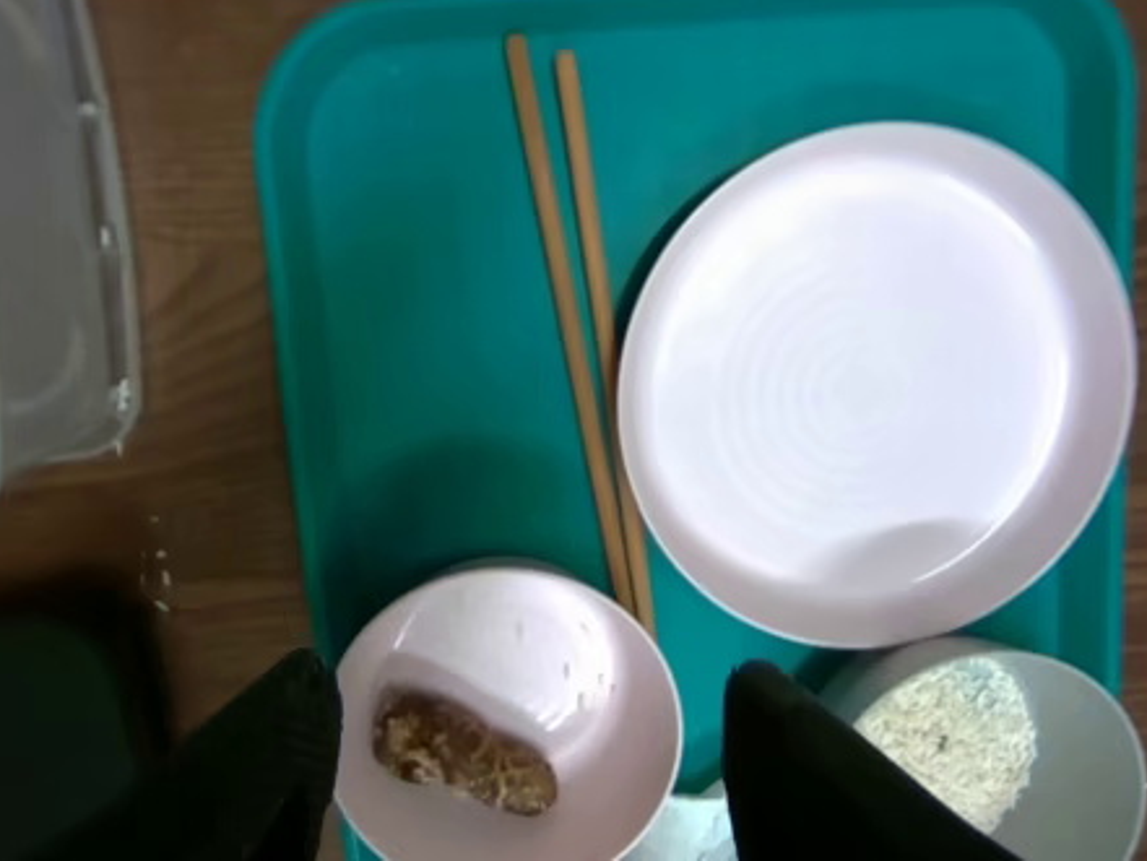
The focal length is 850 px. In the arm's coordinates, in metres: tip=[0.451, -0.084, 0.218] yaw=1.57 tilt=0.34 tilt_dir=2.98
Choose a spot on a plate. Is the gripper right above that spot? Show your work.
Plate: at (875, 381)
Going straight down, the gripper lands at: (499, 415)
Error right in the picture ~ 0.138 m
Error up in the picture ~ 0.014 m
Picture right, in the arm's axes = (cos(yaw), sin(yaw)) = (cos(1.57), sin(1.57)) = (0.001, 1.000)
Picture up, in the arm's axes = (-sin(yaw), cos(yaw)) = (-1.000, 0.001)
Move = error right * picture right + error up * picture up = 0.138 * (0.001, 1.000) + 0.014 * (-1.000, 0.001) = (-0.014, 0.138) m
Goal = tip + move = (0.451, -0.084) + (-0.014, 0.138) = (0.437, 0.054) m
Length of the move = sqrt((-0.014)**2 + 0.138**2) = 0.139 m
Lined up (within 0.02 m)? 0.139 >= 0.02, so no
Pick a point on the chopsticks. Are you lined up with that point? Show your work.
Chopsticks: at (573, 316)
Going straight down, the gripper lands at: (499, 415)
Error right in the picture ~ 0.026 m
Error up in the picture ~ 0.037 m
Picture right, in the arm's axes = (cos(yaw), sin(yaw)) = (cos(1.57), sin(1.57)) = (0.001, 1.000)
Picture up, in the arm's axes = (-sin(yaw), cos(yaw)) = (-1.000, 0.001)
Move = error right * picture right + error up * picture up = 0.026 * (0.001, 1.000) + 0.037 * (-1.000, 0.001) = (-0.037, 0.026) m
Goal = tip + move = (0.451, -0.084) + (-0.037, 0.026) = (0.414, -0.058) m
Length of the move = sqrt((-0.037)**2 + 0.026**2) = 0.045 m
Lined up (within 0.02 m)? 0.045 >= 0.02, so no
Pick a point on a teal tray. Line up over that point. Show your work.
Teal tray: at (404, 446)
Going straight down, the gripper lands at: (499, 415)
Error right in the picture ~ -0.035 m
Error up in the picture ~ -0.011 m
Picture right, in the arm's axes = (cos(yaw), sin(yaw)) = (cos(1.57), sin(1.57)) = (0.001, 1.000)
Picture up, in the arm's axes = (-sin(yaw), cos(yaw)) = (-1.000, 0.001)
Move = error right * picture right + error up * picture up = -0.035 * (0.001, 1.000) + (-0.011) * (-1.000, 0.001) = (0.011, -0.035) m
Goal = tip + move = (0.451, -0.084) + (0.011, -0.035) = (0.462, -0.119) m
Length of the move = sqrt(0.011**2 + (-0.035)**2) = 0.037 m
Lined up before the move (within 0.02 m)? 0.037 >= 0.02, so no
